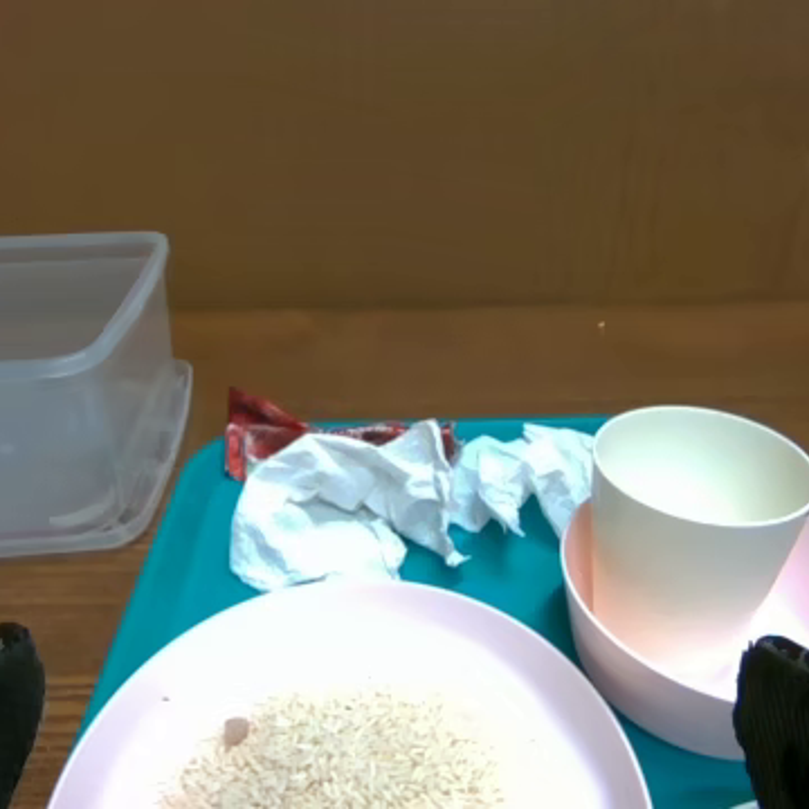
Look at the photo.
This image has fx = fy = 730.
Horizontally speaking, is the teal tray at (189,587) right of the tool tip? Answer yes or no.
no

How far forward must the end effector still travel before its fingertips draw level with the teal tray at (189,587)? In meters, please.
0.191 m

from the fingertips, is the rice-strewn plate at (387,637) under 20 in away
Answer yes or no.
yes

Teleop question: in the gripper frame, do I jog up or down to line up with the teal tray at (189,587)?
down

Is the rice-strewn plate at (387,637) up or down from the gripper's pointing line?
down

